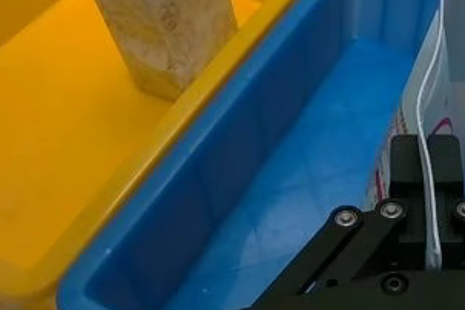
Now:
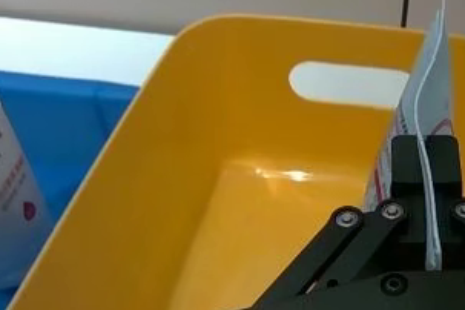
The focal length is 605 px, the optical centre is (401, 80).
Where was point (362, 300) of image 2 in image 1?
on the gripper
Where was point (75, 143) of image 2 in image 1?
out of view
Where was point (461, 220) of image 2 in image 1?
on the gripper
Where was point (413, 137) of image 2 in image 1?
on the gripper
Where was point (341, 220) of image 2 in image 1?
on the gripper
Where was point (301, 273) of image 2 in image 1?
on the gripper
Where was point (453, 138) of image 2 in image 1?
on the gripper
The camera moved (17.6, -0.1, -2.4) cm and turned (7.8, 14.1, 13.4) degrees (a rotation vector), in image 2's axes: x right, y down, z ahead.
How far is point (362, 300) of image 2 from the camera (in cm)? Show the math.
Match in image 1: it moves with the camera, so can't triangulate
Estimated depth ≈ 11.7 cm
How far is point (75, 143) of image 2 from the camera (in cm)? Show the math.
Match in image 1: out of view, so can't triangulate
Estimated depth ≈ 38.6 cm
